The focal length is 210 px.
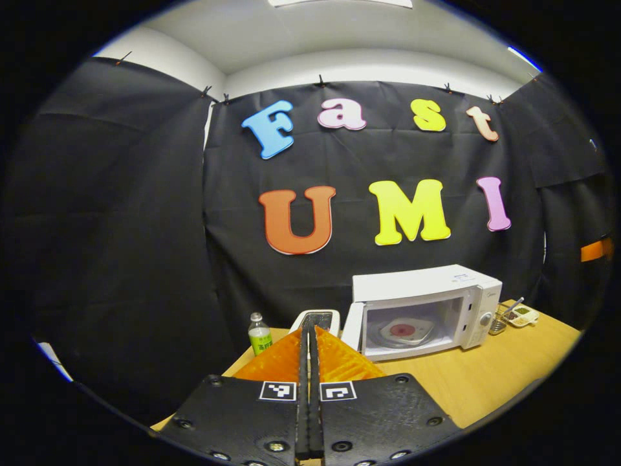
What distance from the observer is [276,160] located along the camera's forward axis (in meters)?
0.812

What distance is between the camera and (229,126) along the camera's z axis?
833 millimetres

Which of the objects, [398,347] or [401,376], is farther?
[398,347]

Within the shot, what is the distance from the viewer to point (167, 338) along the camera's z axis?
51.3 centimetres

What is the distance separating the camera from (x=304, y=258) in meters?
0.770

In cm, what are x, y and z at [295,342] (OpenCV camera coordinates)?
(-1.0, 7.9, 11.4)

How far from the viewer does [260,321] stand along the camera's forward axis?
0.456 metres

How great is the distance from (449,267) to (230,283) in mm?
827

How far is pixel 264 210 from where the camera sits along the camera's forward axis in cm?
79.8

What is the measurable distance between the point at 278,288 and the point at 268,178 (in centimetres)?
49.6

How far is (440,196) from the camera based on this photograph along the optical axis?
747 mm

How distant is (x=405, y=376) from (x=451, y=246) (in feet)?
2.810

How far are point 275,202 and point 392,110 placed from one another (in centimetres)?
75.8

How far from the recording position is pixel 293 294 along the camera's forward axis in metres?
0.756

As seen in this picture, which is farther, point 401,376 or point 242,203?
point 242,203

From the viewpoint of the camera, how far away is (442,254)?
2.379 feet

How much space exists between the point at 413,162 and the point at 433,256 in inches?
18.33

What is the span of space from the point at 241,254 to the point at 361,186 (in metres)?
0.563

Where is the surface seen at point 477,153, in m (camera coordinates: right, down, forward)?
(0.806, -0.445, 0.680)

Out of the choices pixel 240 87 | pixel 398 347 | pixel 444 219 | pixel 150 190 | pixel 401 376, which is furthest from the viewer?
pixel 240 87

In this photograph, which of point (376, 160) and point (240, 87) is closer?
point (376, 160)

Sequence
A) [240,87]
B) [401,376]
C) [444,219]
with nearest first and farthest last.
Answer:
[401,376] → [444,219] → [240,87]

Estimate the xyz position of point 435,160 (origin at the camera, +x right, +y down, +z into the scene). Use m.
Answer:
(0.562, -0.376, 0.755)
